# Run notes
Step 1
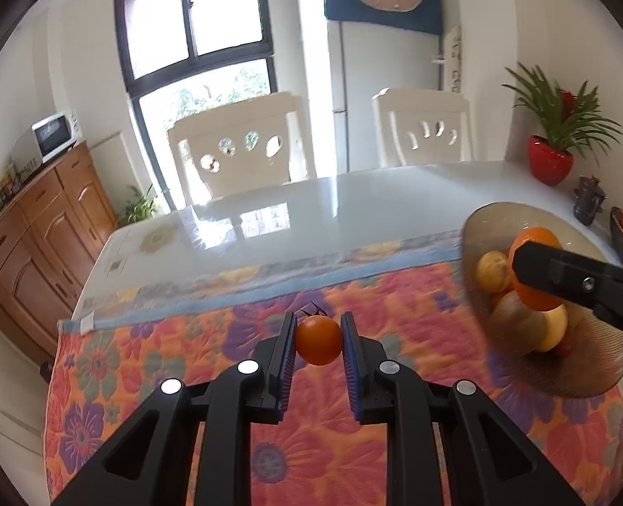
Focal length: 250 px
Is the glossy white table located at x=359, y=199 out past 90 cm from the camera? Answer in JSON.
{"value": false}
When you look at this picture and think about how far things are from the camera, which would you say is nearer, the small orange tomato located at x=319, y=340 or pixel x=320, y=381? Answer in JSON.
{"value": "small orange tomato located at x=319, y=340"}
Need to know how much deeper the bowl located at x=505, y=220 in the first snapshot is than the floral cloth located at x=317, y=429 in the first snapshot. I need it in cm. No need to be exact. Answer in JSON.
{"value_cm": 10}
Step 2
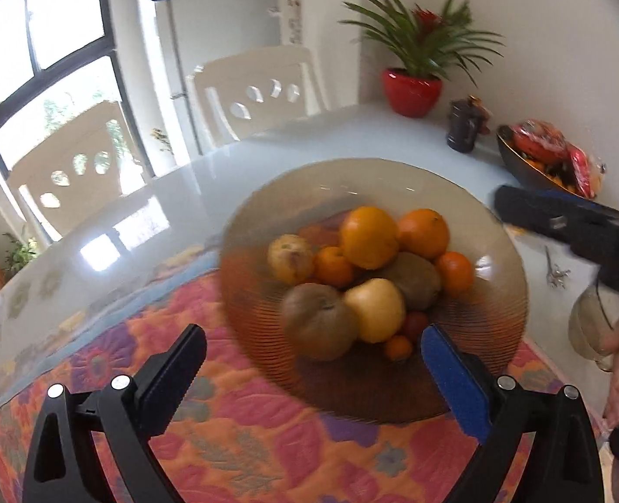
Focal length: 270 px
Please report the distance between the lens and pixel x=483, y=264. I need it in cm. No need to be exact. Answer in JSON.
{"value_cm": 24}
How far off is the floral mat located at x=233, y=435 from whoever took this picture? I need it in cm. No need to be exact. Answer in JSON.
{"value_cm": 18}
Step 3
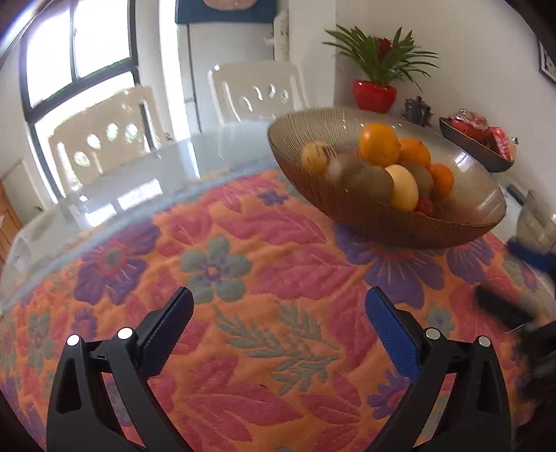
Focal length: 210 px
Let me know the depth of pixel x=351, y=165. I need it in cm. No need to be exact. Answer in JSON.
{"value_cm": 16}
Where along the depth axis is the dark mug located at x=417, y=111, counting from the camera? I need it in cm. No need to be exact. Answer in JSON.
{"value_cm": 42}
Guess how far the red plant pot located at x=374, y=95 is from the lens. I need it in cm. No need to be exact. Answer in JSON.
{"value_cm": 54}
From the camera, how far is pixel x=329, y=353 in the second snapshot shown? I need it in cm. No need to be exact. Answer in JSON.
{"value_cm": 18}
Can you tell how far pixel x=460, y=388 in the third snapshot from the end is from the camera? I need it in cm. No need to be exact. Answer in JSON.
{"value_cm": 6}
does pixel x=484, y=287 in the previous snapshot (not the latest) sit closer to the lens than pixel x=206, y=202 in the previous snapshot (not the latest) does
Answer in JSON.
{"value": true}
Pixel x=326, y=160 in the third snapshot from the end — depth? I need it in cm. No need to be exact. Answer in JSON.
{"value_cm": 127}
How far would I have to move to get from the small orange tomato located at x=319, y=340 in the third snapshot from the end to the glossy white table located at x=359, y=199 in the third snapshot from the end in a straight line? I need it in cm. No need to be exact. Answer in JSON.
{"value_cm": 36}
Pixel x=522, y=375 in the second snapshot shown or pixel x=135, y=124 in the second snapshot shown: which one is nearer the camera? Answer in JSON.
{"value": "pixel x=522, y=375 in the second snapshot shown"}
